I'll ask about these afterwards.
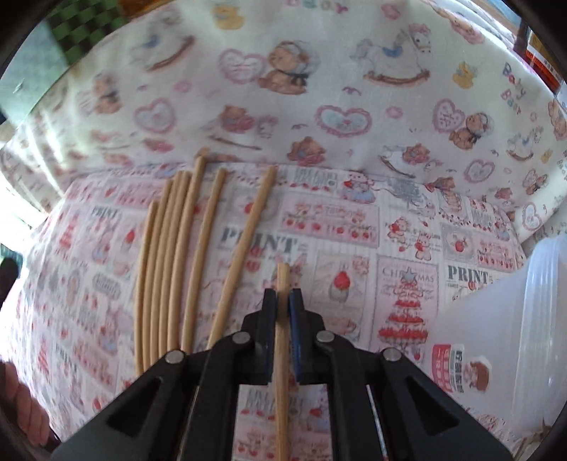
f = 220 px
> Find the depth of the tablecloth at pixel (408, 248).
5.5 inches.
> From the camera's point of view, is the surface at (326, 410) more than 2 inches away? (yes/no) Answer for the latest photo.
Yes.
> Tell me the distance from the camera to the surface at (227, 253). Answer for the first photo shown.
5.7 inches.
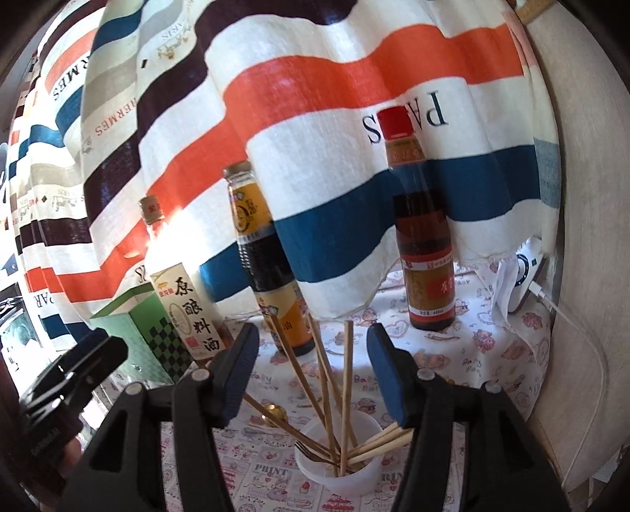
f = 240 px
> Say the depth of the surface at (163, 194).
10.7 inches.
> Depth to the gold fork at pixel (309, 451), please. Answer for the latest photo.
8.0 inches.
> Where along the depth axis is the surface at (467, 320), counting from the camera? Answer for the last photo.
9.7 inches.
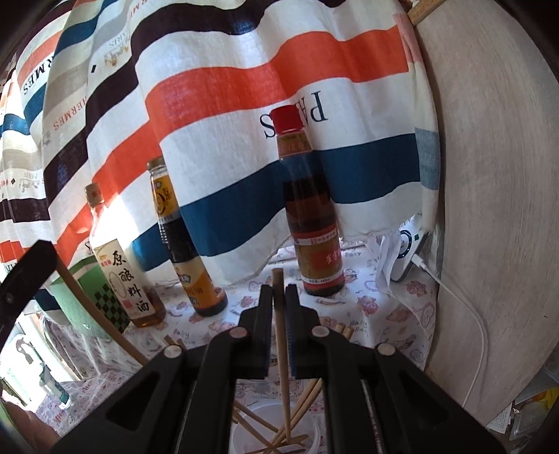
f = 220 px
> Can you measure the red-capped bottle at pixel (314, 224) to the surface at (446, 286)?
7.6 inches.
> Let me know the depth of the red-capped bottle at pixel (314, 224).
10.1 inches.
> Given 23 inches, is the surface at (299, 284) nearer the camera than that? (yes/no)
Yes.
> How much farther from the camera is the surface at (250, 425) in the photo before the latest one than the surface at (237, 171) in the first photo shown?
5.6 inches.
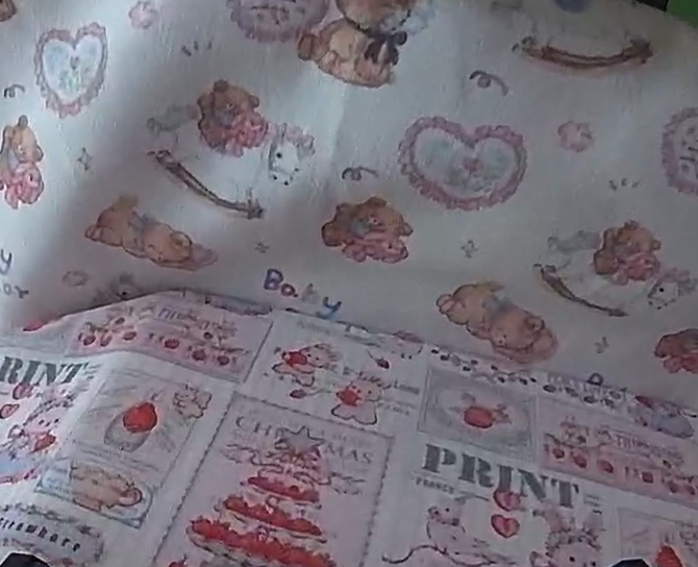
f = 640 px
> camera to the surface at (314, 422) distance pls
7.8 inches.
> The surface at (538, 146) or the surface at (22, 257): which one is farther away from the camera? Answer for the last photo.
The surface at (22, 257).
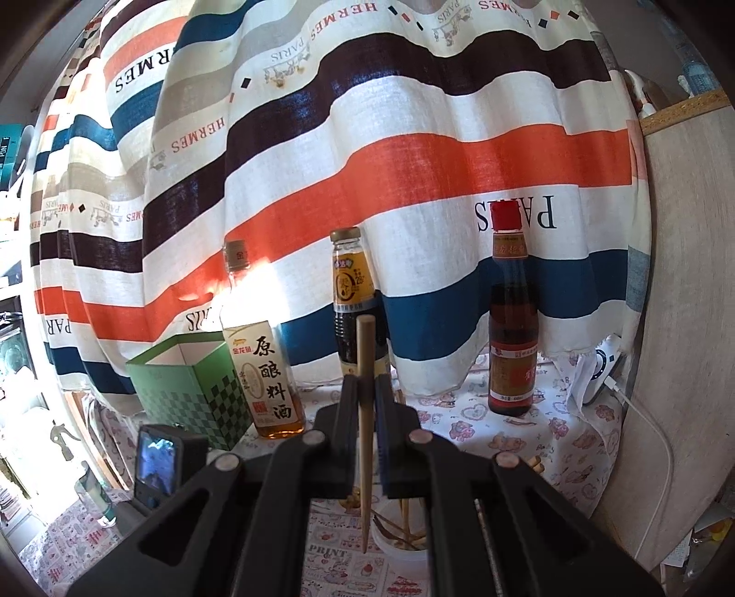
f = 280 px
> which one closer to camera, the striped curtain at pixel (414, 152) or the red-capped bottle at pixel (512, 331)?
The striped curtain.
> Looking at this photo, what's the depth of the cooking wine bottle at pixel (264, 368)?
12.1 inches.
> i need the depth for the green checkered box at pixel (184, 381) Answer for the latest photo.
11.1 inches.
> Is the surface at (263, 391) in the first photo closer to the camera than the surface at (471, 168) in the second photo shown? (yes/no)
Yes.
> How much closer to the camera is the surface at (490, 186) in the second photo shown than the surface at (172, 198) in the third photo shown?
3.0 inches.
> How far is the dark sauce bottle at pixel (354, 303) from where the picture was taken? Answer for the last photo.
11.5 inches.
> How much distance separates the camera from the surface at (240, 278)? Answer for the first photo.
5.4 inches.
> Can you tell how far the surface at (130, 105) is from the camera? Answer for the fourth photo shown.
7.5 inches.
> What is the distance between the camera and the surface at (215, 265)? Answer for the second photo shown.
12.2 inches.
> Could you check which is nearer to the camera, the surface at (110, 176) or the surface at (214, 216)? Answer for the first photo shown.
The surface at (214, 216).
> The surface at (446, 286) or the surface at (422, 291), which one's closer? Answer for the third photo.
The surface at (446, 286).
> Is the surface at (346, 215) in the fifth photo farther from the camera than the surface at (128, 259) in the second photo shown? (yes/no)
No.
